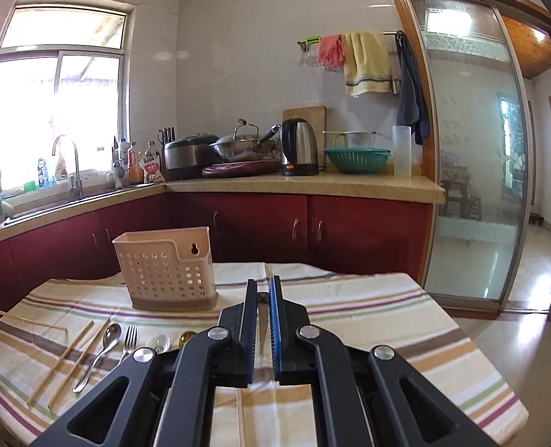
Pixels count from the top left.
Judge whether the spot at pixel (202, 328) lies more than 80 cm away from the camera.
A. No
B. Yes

A

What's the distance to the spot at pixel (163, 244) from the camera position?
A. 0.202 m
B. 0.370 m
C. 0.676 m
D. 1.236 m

B

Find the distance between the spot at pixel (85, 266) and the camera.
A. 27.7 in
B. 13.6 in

A

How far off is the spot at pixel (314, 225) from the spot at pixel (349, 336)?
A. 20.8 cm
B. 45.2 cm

B

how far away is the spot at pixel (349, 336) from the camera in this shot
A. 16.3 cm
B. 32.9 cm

B

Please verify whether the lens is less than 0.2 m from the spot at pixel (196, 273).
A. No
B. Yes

A

